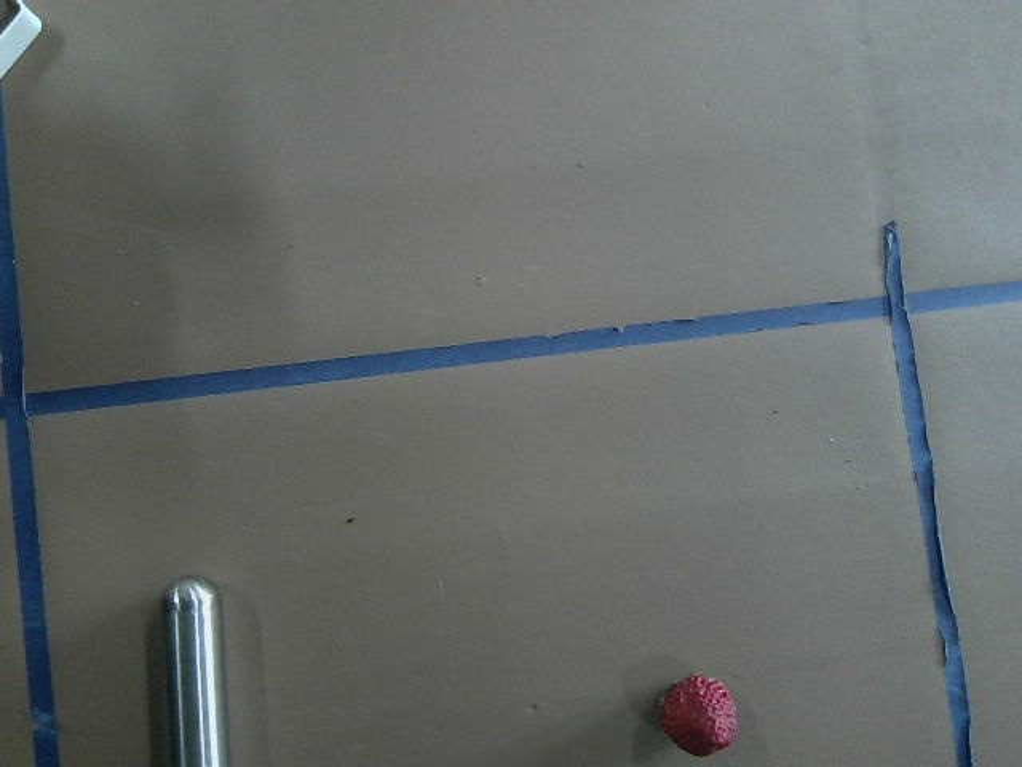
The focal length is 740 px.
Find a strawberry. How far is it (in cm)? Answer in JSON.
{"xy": [697, 707], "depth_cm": 30.6}
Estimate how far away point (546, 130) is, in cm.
34.3
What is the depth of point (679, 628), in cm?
33.1
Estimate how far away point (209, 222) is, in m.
0.329
